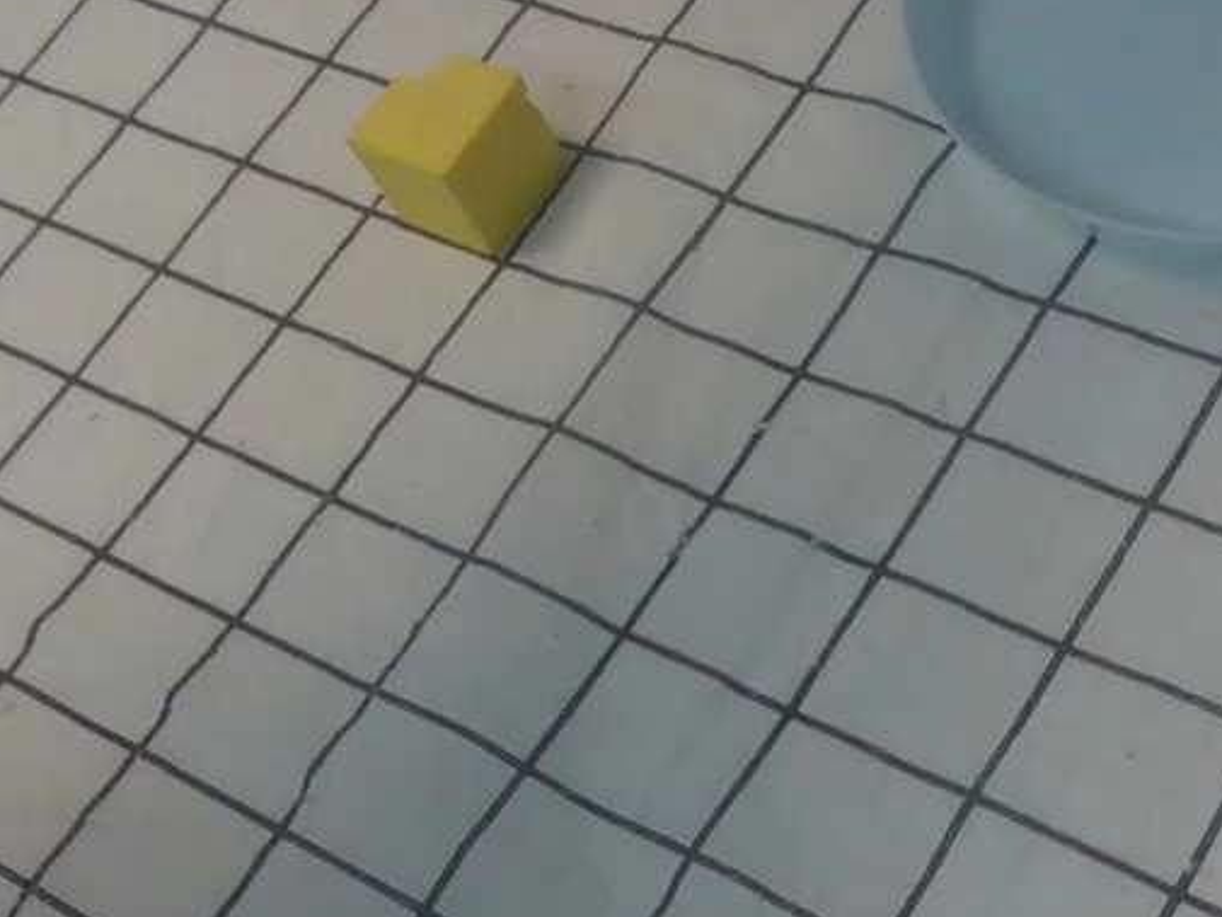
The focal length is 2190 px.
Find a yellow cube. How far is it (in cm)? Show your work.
Pixel: (453, 143)
Edges: (414, 79), (513, 237)
Size in pixels = √((513 - 414)² + (237 - 79)²) = 186 px
Actual size ≈ 4.7 cm
Depth = focal length × actual size / size in pixels = 2190 × 4.7 / 186 = 55.3 cm
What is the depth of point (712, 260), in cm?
56.0
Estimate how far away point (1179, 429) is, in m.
0.496
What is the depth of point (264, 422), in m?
0.576
